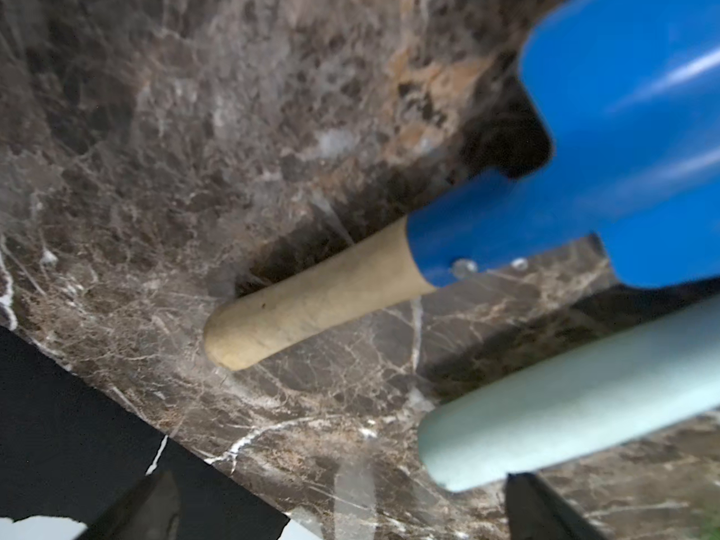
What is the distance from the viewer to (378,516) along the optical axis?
24.7 cm

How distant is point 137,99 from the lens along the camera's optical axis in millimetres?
96

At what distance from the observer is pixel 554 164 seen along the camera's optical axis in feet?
0.210

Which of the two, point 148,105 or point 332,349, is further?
point 332,349

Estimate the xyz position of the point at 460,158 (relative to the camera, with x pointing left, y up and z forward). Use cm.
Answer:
(-2.1, 2.2, 8.3)

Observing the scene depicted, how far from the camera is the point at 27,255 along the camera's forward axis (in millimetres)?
163

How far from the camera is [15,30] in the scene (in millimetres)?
92

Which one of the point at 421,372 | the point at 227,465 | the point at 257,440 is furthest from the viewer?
the point at 227,465

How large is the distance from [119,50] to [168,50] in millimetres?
14

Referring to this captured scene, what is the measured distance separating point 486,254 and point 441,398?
3.22 inches

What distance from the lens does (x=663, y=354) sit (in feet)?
0.276

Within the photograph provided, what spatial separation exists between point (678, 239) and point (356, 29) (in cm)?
6.9

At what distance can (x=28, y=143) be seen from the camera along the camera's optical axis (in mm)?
117

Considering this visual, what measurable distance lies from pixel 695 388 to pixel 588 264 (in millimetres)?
31

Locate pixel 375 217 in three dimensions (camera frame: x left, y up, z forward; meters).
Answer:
(-0.004, 0.013, 0.098)

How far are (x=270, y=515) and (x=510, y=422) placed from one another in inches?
13.46

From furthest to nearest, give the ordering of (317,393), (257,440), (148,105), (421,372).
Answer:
(257,440) > (317,393) > (421,372) > (148,105)

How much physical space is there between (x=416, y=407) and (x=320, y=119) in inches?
4.35

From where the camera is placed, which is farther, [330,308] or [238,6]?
[330,308]

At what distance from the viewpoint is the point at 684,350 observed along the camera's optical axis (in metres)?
0.082

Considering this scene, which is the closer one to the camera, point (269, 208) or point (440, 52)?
point (440, 52)

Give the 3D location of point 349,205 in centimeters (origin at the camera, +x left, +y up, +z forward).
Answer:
(0.3, 1.6, 9.8)

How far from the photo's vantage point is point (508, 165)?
0.266ft
